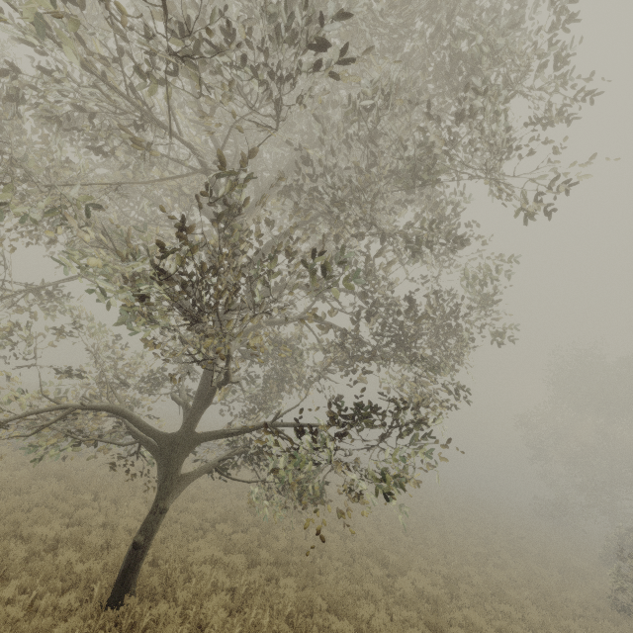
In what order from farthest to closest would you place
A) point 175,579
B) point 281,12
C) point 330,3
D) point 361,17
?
point 175,579
point 361,17
point 281,12
point 330,3

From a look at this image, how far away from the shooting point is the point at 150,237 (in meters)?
5.85

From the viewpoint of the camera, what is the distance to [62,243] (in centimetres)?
1021

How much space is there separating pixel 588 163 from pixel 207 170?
6926 millimetres

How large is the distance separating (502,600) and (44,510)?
52.8ft

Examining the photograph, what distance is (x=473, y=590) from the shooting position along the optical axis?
11742 mm

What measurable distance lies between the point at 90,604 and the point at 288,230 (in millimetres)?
9989

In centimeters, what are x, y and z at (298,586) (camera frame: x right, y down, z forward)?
(-54, 800, 940)

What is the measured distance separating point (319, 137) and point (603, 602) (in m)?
22.8

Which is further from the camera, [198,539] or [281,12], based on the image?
[198,539]

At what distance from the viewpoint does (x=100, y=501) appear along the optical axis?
11.7 m

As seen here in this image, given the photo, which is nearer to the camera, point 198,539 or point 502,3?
point 502,3

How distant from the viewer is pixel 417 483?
22.0 feet

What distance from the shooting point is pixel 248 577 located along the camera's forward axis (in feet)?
28.6

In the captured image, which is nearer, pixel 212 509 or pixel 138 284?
pixel 138 284

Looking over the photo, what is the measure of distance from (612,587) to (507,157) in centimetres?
2274

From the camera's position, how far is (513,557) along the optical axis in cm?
1803

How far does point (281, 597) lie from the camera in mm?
8656

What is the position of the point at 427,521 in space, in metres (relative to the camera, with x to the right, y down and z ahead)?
(7.01, 12.94, 19.95)

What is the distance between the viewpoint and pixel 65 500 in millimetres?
11258

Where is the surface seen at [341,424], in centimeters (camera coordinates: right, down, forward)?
(45, 194, 567)

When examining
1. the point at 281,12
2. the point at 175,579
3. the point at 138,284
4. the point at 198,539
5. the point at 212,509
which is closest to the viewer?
the point at 281,12
